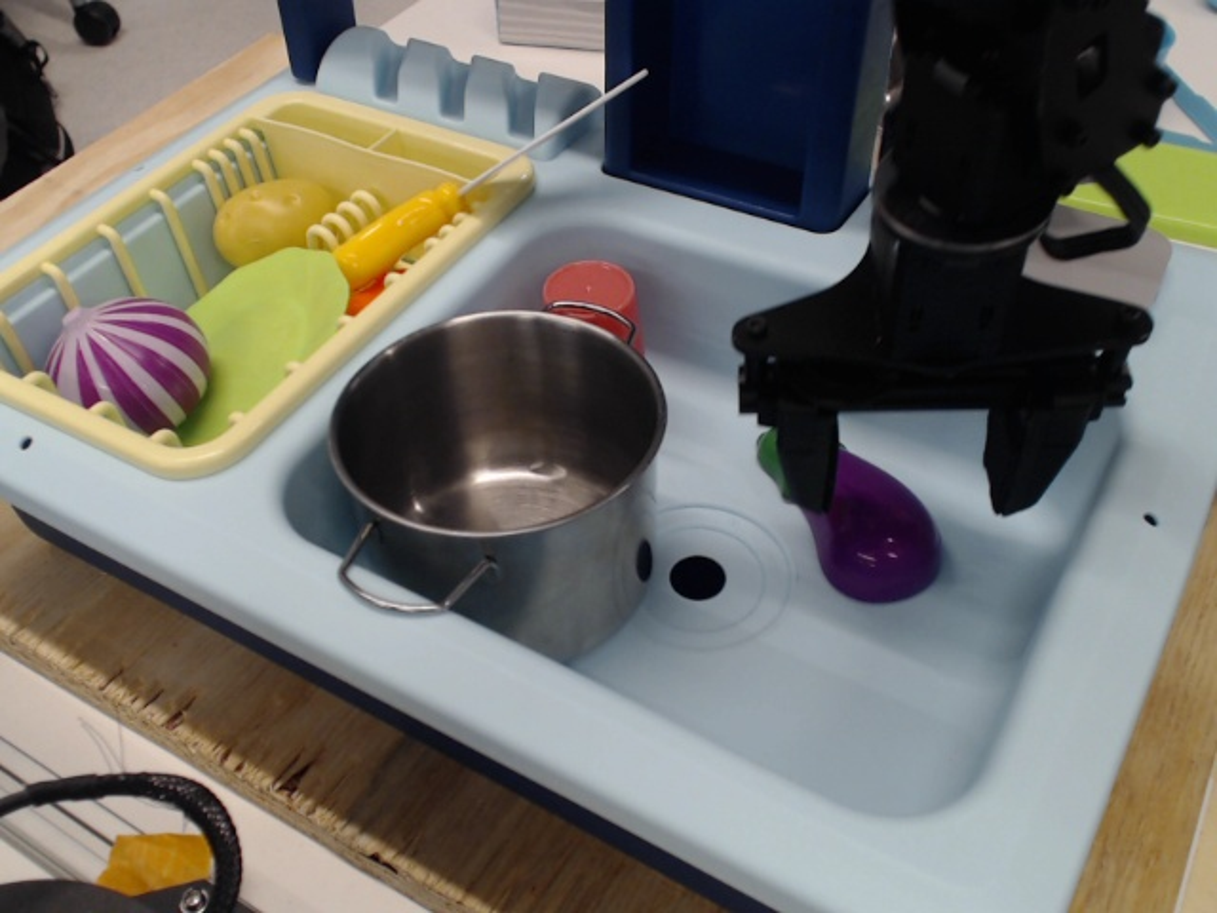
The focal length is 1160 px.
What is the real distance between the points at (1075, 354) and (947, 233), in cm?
7.1
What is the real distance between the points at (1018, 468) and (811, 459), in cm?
5.7
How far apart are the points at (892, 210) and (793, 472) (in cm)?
8.9
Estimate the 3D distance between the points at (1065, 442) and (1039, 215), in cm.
7.8
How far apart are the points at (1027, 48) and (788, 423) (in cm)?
10.9
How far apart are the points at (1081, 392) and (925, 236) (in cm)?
7.6
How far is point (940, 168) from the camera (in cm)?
24.2
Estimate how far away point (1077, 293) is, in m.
0.29
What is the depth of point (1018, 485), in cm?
32.0
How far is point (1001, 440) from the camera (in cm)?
33.4
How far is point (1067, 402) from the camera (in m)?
0.29
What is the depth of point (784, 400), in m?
0.30
